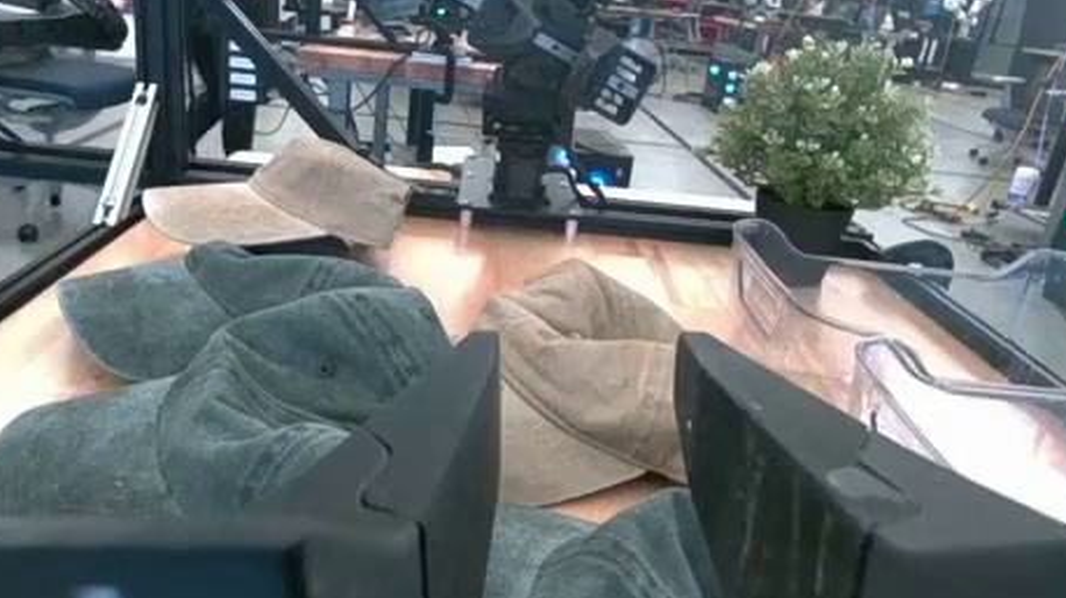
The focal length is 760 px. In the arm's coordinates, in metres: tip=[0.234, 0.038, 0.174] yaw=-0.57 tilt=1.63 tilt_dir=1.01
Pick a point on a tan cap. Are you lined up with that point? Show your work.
Tan cap: at (590, 357)
Spot straight below the gripper: below the picture
Error right in the picture ≈ 0.047 m
Error up in the picture ≈ 0.274 m
Picture right, in the arm's axes = (cos(yaw), sin(yaw)) = (cos(-0.57), sin(-0.57)) = (0.842, -0.540)
Picture up, in the arm's axes = (-sin(yaw), cos(yaw)) = (0.540, 0.842)
Move = error right × picture right + error up × picture up = 0.047 × (0.842, -0.540) + 0.274 × (0.540, 0.842) = (0.188, 0.205) m
Target = tip + move = (0.234, 0.038) + (0.188, 0.205) = (0.422, 0.243) m
Length of the move = √(0.188² + 0.205²) = 0.278 m
Lined up (within 0.02 m)? 0.278 ≥ 0.02, so no
